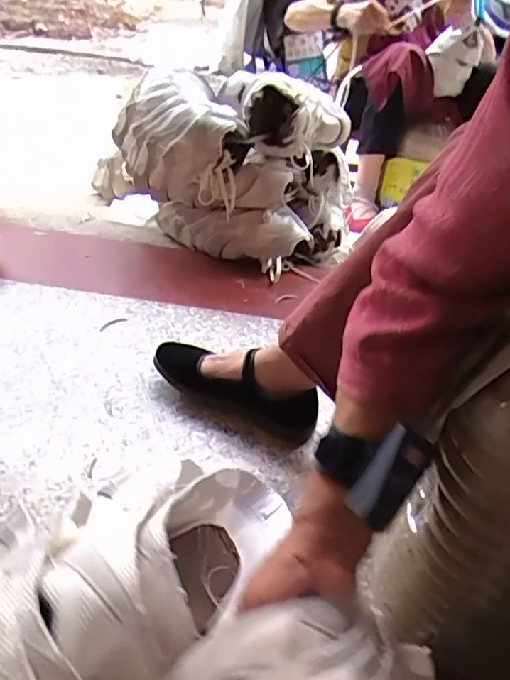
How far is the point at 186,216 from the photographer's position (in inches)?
44.85

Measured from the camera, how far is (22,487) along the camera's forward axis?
0.597 meters

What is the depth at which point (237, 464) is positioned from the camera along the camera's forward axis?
2.166ft

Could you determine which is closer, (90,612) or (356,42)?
(90,612)

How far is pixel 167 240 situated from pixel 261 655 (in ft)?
3.212

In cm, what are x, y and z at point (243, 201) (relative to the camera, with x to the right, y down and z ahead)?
(-2.2, -27.2, 103.3)

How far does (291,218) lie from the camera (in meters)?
1.080

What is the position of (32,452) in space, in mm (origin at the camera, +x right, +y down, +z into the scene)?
(-271, 137, 641)

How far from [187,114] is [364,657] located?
877mm

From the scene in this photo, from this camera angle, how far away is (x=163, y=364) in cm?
72.6

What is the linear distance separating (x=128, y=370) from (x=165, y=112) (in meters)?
0.514

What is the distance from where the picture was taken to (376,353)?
369 millimetres

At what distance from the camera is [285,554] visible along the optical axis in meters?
0.384

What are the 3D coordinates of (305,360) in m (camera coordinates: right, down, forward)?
(0.057, 0.023, 0.591)

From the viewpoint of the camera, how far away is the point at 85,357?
0.799 meters

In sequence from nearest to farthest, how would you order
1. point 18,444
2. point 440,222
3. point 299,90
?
1. point 440,222
2. point 18,444
3. point 299,90

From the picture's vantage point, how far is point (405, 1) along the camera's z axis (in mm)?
1702

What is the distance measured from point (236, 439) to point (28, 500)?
25.7 cm

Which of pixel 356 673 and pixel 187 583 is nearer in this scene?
pixel 356 673

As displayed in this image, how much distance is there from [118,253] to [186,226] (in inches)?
6.13

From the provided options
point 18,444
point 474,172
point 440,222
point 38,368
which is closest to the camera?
point 474,172

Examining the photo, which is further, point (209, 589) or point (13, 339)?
point (13, 339)

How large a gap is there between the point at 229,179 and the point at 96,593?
31.80 inches
